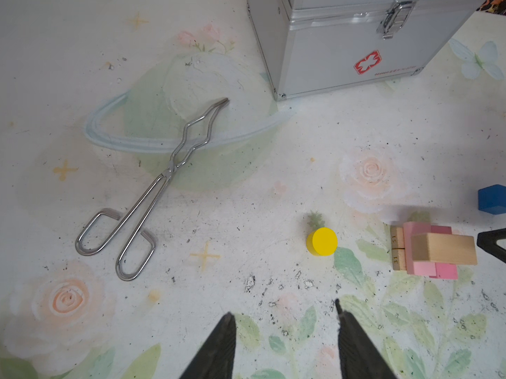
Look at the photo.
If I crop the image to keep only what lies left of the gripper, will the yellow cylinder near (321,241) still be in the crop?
no
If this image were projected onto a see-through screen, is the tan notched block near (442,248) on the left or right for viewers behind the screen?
left
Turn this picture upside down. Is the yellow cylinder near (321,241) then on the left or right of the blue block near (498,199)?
right
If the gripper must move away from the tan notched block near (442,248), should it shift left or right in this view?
left
